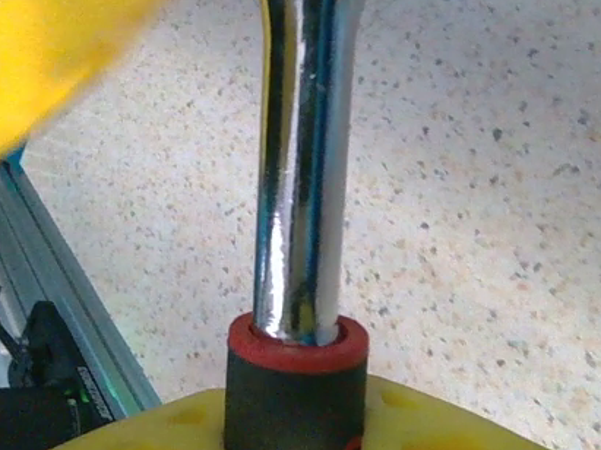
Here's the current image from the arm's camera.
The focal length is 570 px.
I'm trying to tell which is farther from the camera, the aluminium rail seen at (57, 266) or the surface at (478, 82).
The aluminium rail seen at (57, 266)

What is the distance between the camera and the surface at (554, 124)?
Approximately 18.1cm

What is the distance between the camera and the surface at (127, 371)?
Approximately 31.9cm

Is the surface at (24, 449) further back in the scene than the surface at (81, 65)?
Yes

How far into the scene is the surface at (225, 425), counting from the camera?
Approximately 7.2cm

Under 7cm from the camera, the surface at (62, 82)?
No

